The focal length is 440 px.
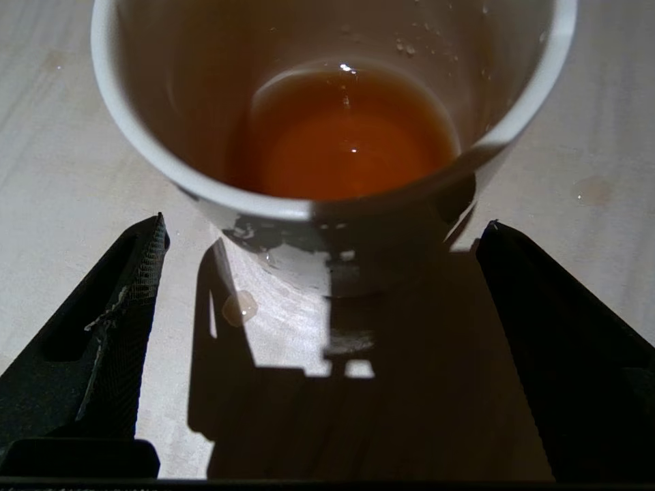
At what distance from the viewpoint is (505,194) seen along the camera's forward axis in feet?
0.548

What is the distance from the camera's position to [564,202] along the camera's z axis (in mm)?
164

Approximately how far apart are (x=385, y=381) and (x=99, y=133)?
16.1 centimetres

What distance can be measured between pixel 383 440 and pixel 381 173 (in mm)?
94

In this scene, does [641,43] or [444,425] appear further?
[641,43]

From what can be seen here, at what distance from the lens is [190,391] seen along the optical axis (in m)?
0.159

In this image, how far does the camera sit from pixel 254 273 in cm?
16.8

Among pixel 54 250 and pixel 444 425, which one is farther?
pixel 54 250

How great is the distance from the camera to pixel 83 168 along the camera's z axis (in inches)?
7.31

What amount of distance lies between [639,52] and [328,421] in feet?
0.602

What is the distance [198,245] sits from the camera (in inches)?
6.82

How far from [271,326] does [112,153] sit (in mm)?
105

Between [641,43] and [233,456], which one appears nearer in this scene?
[233,456]

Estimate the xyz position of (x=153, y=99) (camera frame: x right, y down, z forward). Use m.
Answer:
(-0.038, -0.032, 0.093)

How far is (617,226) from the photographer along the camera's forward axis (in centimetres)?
16.0

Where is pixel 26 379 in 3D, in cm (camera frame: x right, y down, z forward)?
(-5.0, 2.2, 6.8)

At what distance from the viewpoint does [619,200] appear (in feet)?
0.533

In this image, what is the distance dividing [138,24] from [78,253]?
0.399ft

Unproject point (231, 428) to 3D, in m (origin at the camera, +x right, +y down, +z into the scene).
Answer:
(-0.035, 0.066, 0.155)

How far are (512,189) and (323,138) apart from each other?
0.073 meters

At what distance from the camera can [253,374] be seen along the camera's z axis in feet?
0.521
